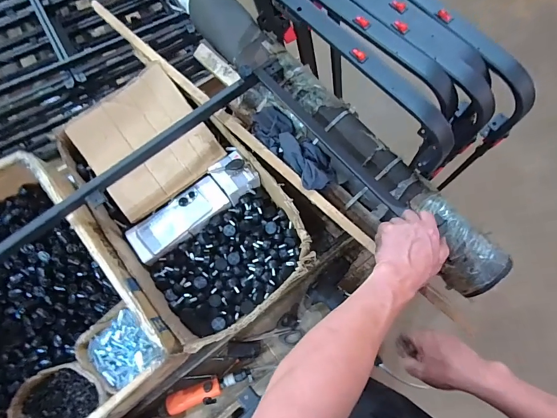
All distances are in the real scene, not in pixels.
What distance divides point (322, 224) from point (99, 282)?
508 millimetres

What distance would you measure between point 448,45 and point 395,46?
0.283ft

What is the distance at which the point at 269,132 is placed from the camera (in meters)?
0.720

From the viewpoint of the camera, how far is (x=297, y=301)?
809 millimetres

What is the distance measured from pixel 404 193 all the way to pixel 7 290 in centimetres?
82.4

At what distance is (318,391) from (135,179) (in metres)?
0.601

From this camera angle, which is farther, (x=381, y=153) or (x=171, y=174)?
(x=171, y=174)

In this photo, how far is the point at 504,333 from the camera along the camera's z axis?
4.747 ft

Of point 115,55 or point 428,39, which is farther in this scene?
point 115,55

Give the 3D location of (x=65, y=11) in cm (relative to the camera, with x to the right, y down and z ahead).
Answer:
(-95.9, -89.4, 161.0)

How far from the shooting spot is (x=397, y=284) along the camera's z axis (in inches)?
17.55

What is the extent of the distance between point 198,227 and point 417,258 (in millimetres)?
476

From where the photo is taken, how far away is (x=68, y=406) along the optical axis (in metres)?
0.652

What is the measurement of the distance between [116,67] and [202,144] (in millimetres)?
899

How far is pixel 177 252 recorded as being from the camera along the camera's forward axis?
2.483 ft

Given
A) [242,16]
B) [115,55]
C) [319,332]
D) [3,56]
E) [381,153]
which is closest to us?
[319,332]

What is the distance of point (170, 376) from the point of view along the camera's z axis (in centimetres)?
73.2

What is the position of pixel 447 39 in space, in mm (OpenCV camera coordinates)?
(273, -271, 539)

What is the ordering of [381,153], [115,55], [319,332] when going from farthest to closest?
1. [115,55]
2. [381,153]
3. [319,332]

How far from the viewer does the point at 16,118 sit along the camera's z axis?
4.627 feet

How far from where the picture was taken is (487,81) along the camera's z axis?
0.521 m

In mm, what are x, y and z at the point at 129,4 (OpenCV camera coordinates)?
(-695, -960, 1658)
